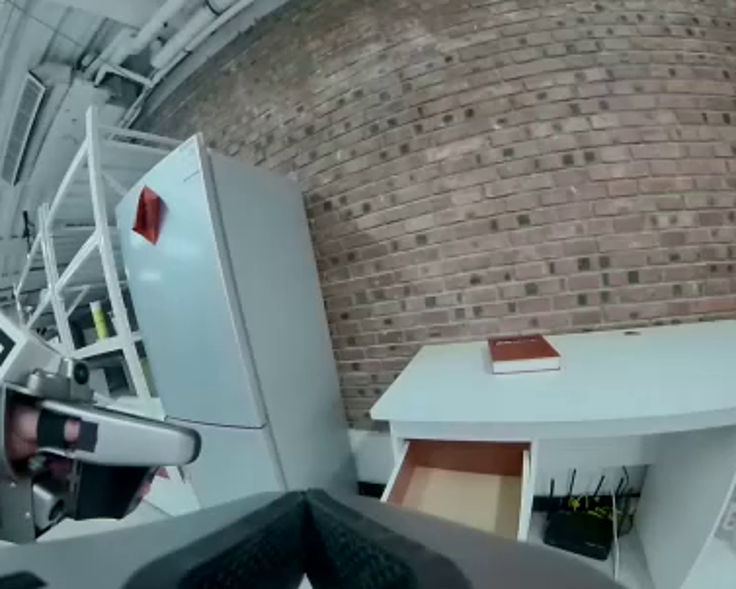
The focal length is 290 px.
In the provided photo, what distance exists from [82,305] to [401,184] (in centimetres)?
216.7

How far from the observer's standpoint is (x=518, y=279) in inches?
41.34

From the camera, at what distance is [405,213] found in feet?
3.85

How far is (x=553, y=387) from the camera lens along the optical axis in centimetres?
59.9

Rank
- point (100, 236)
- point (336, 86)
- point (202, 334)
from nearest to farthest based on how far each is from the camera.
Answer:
point (202, 334)
point (100, 236)
point (336, 86)

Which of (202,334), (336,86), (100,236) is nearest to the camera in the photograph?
(202,334)

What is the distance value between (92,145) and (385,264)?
4.272 ft

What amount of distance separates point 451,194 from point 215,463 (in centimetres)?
130.3

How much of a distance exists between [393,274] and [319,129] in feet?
2.37

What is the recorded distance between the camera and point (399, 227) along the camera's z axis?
1.19m

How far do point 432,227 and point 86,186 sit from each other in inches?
68.66

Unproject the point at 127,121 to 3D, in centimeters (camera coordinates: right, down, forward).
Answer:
(-158.7, -131.6, 157.1)

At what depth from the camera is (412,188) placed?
1.16 metres

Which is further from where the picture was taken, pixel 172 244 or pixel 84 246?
pixel 84 246

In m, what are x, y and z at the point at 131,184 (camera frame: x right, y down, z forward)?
(-1.245, -0.671, 1.298)

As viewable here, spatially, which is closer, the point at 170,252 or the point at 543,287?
the point at 170,252

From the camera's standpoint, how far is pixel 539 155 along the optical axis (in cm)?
98.8

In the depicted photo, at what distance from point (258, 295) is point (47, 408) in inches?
30.51

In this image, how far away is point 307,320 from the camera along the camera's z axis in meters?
1.11

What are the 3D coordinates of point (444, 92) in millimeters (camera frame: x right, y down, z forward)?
(309, -777, 1074)

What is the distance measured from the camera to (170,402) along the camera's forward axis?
0.87 meters

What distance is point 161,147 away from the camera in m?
1.36

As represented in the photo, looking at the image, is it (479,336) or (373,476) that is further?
(373,476)
